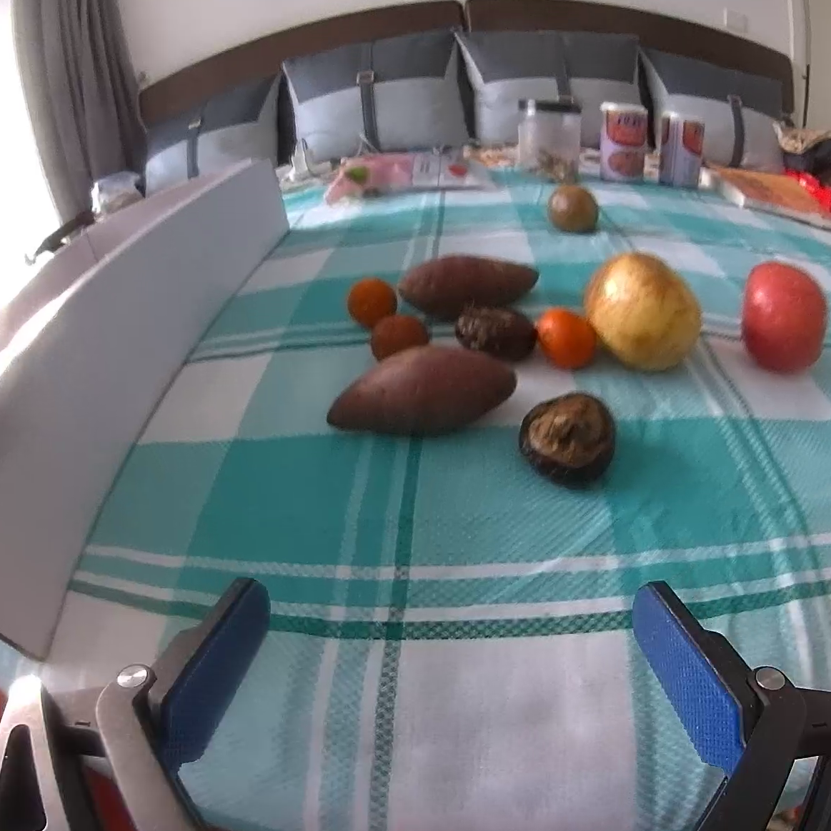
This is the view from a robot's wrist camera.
The true width of the sweet potato near x=427, y=389 is 39 millimetres.
Along its longest axis, the sweet potato near x=427, y=389 measures 76 millimetres.
Of the dark wrinkled fruit near x=495, y=331 and the teal checked cloth near x=451, y=685, the more remote from the camera is the dark wrinkled fruit.
